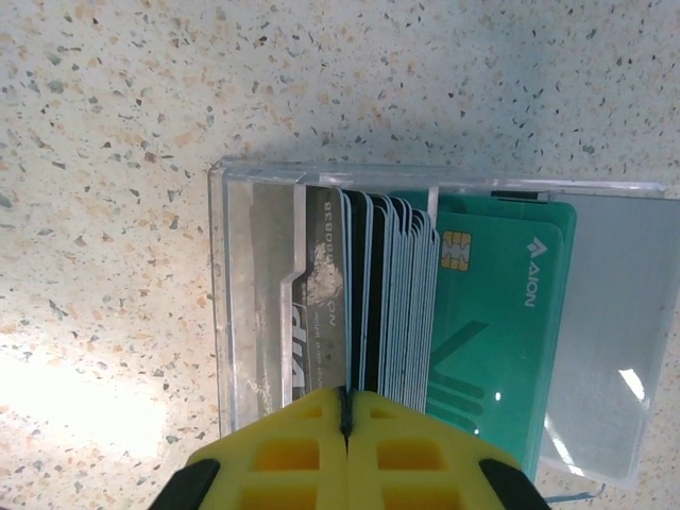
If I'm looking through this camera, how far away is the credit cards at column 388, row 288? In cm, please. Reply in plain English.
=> The estimated depth of the credit cards at column 388, row 288 from the camera is 8.9 cm.
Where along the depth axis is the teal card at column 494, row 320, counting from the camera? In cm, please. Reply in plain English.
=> The distance from the camera to the teal card at column 494, row 320 is 11.4 cm.
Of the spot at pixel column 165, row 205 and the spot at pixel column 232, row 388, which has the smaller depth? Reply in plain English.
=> Looking at the spot at pixel column 165, row 205 and the spot at pixel column 232, row 388, the camera sits closer to the spot at pixel column 165, row 205.
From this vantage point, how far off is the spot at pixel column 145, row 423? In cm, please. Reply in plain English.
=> As far as I can tell, the spot at pixel column 145, row 423 is 14.4 cm from the camera.
